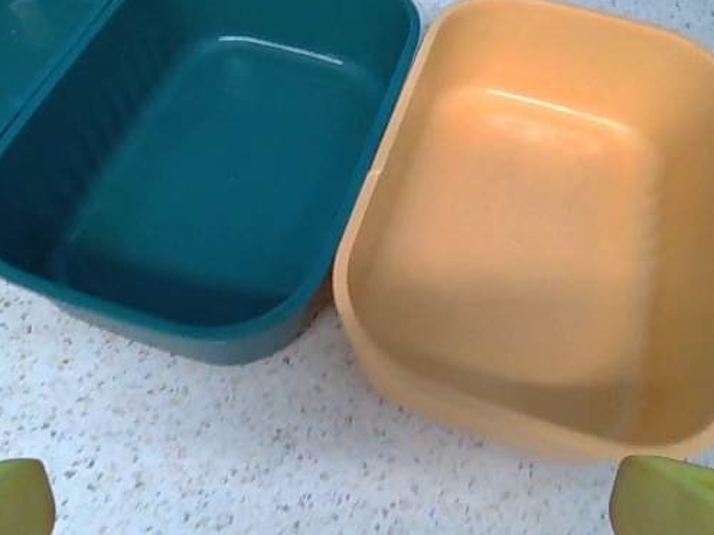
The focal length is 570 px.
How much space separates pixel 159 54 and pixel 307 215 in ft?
0.471

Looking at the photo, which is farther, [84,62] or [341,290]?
[84,62]

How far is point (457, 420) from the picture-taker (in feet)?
0.782

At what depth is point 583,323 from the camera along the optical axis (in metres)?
0.295

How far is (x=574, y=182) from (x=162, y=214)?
0.785 feet

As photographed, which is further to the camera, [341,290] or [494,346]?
[494,346]

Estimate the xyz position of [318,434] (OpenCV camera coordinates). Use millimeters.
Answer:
(-18, 78, 260)

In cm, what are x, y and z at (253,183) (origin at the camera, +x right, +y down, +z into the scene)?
(-6.0, -4.8, 32.4)

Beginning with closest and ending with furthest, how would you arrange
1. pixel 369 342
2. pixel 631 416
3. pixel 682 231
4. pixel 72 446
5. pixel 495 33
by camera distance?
pixel 369 342 < pixel 72 446 < pixel 631 416 < pixel 682 231 < pixel 495 33

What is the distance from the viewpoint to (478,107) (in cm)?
36.2

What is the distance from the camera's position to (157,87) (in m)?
0.347

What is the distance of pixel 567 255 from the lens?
0.315m

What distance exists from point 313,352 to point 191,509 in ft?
0.297

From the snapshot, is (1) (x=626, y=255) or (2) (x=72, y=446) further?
(1) (x=626, y=255)

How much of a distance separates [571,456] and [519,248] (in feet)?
0.396

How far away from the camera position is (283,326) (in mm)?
225

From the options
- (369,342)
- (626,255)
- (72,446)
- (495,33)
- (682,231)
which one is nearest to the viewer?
(369,342)

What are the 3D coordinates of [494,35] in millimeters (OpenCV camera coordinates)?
(81, -138, 341)

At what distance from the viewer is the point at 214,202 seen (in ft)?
1.036

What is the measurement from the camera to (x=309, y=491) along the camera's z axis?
0.247 m

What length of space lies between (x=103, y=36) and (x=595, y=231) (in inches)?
11.36

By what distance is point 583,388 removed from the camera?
0.912ft

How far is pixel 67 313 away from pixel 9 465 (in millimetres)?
218
